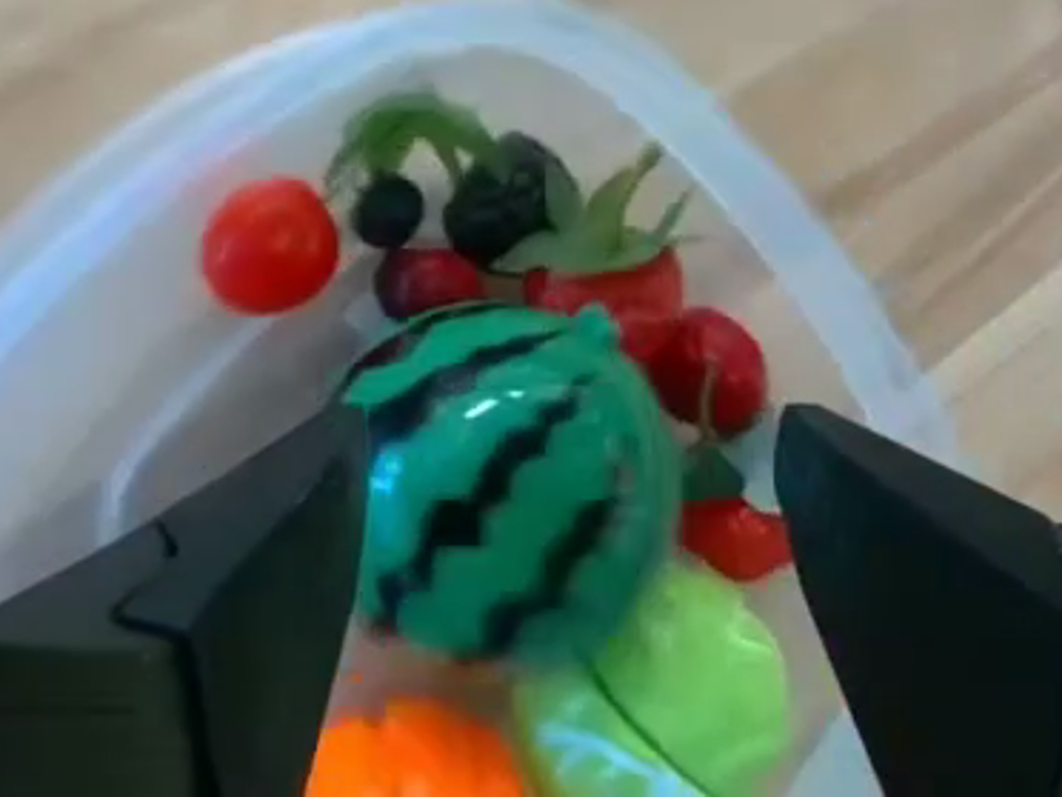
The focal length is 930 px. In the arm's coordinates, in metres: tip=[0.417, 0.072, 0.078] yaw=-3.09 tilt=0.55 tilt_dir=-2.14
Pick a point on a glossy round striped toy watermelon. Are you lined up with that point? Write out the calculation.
Glossy round striped toy watermelon: pixel (506, 484)
Where the gripper would land: (551, 446)
Offset right in the image ≈ -0.006 m
Offset up in the image ≈ -0.005 m
Image right, in the arm's axes = (cos(yaw), sin(yaw)) = (cos(-3.09), sin(-3.09)) = (-0.999, -0.052)
Image up, in the arm's axes = (-sin(yaw), cos(yaw)) = (0.052, -0.999)
Move = offset right · image right + offset up · image up = -0.006 · (-0.999, -0.052) + (-0.005) · (0.052, -0.999) = (0.006, 0.005) m
Target = tip + move = (0.417, 0.072) + (0.006, 0.005) = (0.423, 0.077) m
Length of the move = √(0.006² + 0.005²) = 0.008 m
Lined up (within 0.02 m)? 0.008 < 0.02, so yes
